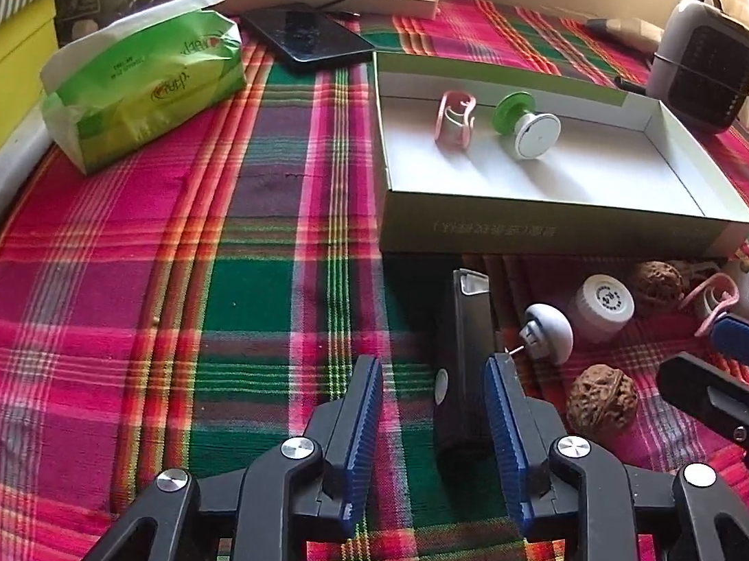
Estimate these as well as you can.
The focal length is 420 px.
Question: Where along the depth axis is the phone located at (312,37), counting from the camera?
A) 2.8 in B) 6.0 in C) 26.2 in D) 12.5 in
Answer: D) 12.5 in

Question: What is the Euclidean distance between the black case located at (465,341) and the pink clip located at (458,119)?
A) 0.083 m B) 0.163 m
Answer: B) 0.163 m

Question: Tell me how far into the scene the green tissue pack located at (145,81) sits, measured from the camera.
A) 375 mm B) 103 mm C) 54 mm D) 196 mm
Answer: D) 196 mm

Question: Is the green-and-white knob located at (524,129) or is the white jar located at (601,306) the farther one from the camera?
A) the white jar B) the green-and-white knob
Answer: B) the green-and-white knob

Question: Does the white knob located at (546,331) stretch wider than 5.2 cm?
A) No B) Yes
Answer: A) No

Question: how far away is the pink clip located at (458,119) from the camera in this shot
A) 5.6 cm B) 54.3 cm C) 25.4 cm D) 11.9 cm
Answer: C) 25.4 cm

